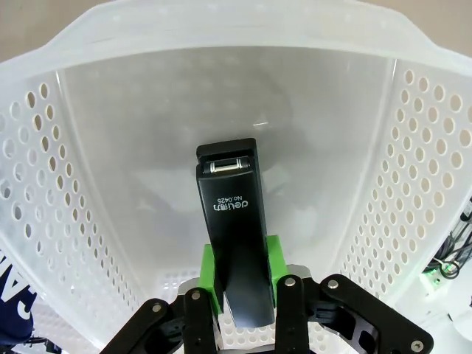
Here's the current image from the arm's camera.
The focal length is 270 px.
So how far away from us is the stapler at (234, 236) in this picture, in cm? It's 12.7 cm away.
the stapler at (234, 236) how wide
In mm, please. My estimate is 27 mm.
